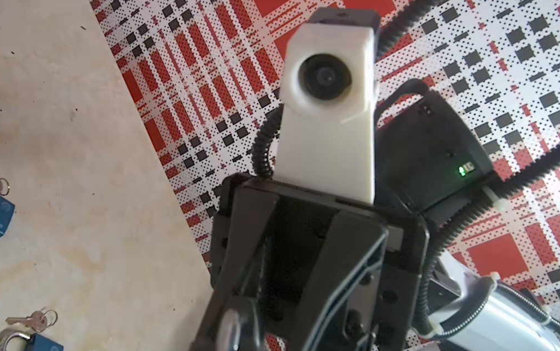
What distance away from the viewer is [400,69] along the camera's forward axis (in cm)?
69.8

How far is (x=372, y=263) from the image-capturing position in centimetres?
15.7

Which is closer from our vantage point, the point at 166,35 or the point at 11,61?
the point at 11,61

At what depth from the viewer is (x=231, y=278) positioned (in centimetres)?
13.7

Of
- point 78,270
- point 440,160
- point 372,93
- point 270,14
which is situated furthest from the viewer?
point 270,14

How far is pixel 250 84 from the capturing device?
740 millimetres

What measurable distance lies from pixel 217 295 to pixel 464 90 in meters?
0.673

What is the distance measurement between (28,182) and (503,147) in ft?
2.393

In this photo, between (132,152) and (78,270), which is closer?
(78,270)

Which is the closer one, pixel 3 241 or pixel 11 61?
pixel 3 241

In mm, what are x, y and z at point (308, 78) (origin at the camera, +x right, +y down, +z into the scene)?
(10, -38, 154)

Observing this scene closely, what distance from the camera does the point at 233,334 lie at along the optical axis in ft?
0.296

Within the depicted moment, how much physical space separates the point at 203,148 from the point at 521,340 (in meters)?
0.579

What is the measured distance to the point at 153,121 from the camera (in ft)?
2.560

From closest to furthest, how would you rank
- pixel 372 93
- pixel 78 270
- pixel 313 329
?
pixel 313 329
pixel 372 93
pixel 78 270

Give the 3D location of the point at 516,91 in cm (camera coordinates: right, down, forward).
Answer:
(38.2, -13.3, 67.9)

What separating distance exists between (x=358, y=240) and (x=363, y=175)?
0.120ft

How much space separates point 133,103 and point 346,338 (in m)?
0.658

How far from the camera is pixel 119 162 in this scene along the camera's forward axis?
587mm

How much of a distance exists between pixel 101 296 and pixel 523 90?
2.341 feet

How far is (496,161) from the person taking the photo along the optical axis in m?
0.700

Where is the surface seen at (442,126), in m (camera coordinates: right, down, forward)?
(0.094, -0.028, 0.239)

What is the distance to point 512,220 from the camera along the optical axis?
71.0 centimetres
